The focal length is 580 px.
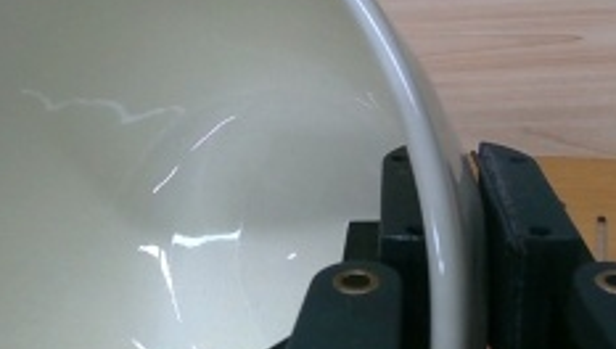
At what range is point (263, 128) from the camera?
0.18 meters

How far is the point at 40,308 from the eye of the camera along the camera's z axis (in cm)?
18.7

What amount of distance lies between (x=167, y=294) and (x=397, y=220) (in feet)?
0.42

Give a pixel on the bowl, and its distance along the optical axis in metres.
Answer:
(109,181), 0.196 metres

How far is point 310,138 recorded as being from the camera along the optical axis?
17.6cm

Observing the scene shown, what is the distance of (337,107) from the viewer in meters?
0.17

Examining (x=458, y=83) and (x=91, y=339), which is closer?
(x=91, y=339)

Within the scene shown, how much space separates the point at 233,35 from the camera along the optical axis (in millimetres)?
171

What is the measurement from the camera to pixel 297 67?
0.17 meters

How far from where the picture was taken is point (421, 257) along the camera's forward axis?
77mm

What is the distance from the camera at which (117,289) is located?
0.635 feet

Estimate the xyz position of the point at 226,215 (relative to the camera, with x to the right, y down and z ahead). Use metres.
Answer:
(-0.025, 0.013, 0.191)

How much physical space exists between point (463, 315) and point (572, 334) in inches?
0.53

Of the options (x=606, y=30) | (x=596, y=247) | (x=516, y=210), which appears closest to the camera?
(x=516, y=210)

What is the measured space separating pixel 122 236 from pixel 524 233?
5.99 inches

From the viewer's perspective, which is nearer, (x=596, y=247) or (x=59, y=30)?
(x=59, y=30)

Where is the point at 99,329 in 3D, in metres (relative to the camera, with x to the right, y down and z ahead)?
(-0.062, 0.047, 0.189)

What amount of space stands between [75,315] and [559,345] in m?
0.16
